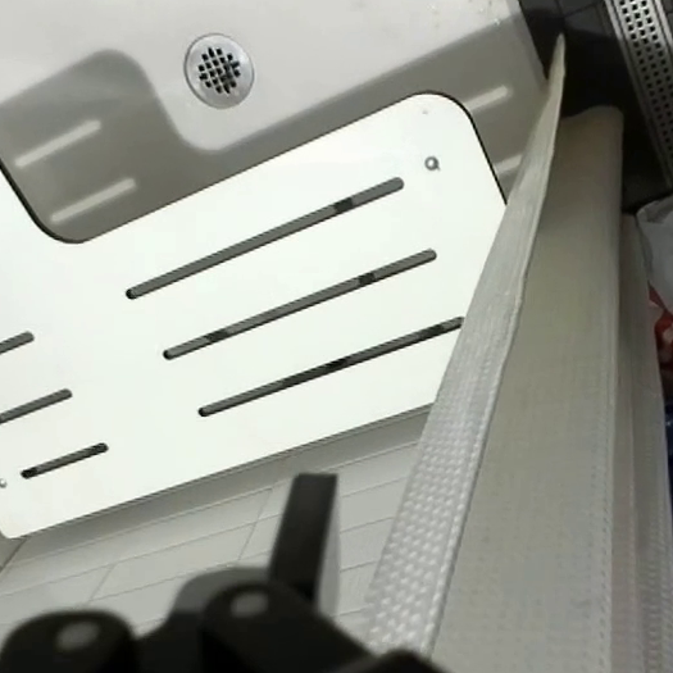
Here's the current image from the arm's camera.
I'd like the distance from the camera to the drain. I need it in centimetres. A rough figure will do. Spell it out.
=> One hundred fifty-five centimetres.
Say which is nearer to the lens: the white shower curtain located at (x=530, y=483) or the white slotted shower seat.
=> The white shower curtain.
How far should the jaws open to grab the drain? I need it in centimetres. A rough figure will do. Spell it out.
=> Eleven centimetres.
